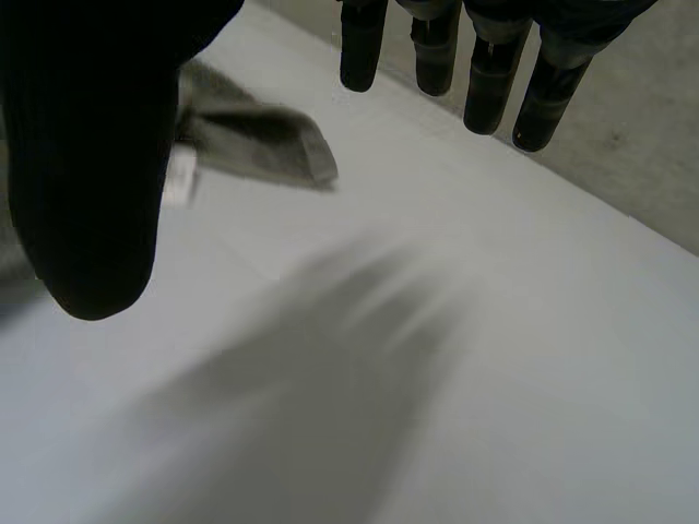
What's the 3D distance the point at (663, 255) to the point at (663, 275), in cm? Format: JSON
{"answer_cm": 4.7}

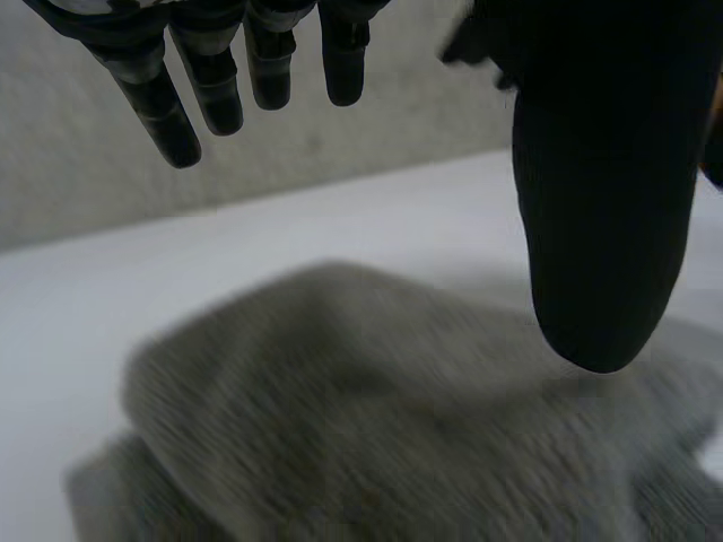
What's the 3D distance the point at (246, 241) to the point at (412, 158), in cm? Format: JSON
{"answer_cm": 41.4}

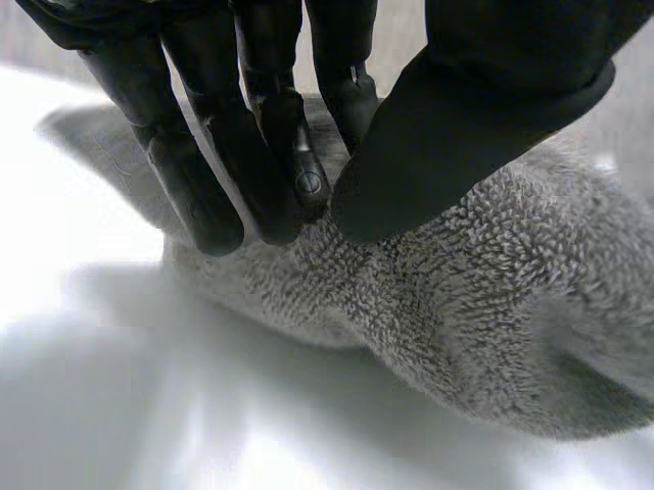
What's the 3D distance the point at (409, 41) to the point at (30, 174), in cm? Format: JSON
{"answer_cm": 60.4}

